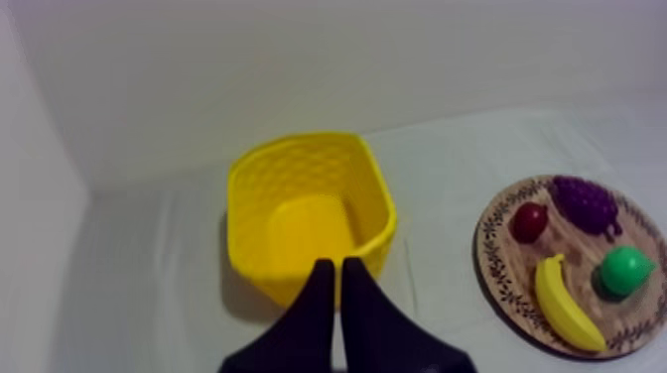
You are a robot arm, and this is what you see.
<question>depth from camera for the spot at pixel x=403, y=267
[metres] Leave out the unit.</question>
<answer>0.505</answer>
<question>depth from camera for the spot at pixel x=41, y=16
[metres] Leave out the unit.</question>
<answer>0.459</answer>
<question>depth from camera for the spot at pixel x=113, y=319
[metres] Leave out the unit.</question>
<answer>0.478</answer>
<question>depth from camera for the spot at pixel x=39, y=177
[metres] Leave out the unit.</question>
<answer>0.521</answer>
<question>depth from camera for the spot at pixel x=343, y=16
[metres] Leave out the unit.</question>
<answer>0.584</answer>
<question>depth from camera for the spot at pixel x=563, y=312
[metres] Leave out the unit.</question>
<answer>0.365</answer>
